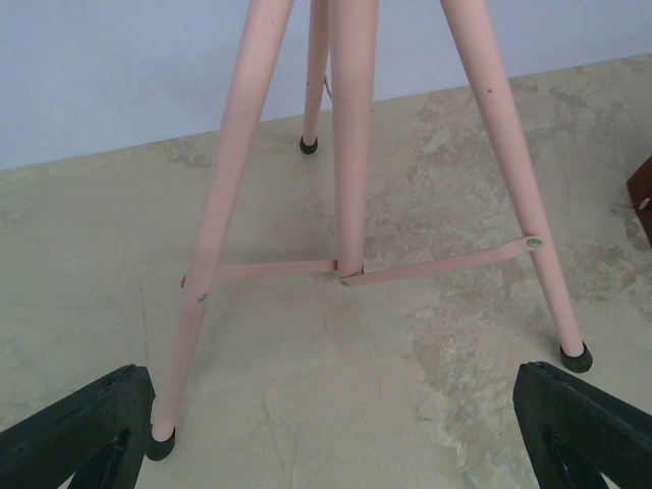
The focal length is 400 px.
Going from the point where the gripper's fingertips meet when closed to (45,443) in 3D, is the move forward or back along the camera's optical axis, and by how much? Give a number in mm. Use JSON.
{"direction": "back", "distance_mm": 34}

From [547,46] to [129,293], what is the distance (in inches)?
21.46

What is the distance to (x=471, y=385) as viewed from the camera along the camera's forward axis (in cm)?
29.5

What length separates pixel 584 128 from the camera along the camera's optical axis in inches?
17.63

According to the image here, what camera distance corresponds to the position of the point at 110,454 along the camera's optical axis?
0.081 m

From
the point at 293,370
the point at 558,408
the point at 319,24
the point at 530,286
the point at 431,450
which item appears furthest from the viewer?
the point at 530,286

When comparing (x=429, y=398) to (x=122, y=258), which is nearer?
(x=429, y=398)

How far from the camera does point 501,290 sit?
0.337 metres

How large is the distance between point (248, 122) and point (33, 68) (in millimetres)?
355

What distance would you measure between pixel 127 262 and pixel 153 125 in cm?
16.9

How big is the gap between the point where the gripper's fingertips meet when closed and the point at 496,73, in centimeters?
12.6

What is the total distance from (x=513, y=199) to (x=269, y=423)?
0.726 feet

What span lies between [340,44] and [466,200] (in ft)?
0.905

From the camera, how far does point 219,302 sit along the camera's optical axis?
13.46 inches

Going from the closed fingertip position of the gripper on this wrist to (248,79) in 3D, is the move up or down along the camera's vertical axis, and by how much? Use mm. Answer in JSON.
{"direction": "up", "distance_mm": 89}

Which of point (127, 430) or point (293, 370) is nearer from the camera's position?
point (127, 430)

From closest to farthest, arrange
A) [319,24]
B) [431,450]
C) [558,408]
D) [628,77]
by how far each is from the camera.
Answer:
[558,408], [319,24], [431,450], [628,77]

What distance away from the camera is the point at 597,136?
0.439 meters

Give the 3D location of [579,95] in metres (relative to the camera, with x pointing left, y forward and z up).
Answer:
(-0.308, 0.481, 0.184)

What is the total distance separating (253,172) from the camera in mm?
427

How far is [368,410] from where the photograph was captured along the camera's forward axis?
0.945 feet

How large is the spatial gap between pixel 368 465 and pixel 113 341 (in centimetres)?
22.3

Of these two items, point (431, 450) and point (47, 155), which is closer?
point (431, 450)

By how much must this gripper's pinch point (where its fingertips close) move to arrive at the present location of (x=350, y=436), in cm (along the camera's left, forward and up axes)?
(-1.5, 18.3, -10.0)

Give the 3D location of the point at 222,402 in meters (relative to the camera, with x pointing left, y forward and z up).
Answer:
(0.078, 0.295, -0.117)

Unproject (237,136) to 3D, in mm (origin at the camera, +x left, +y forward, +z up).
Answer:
(33, 145, 40)

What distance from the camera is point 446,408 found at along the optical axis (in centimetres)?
28.6
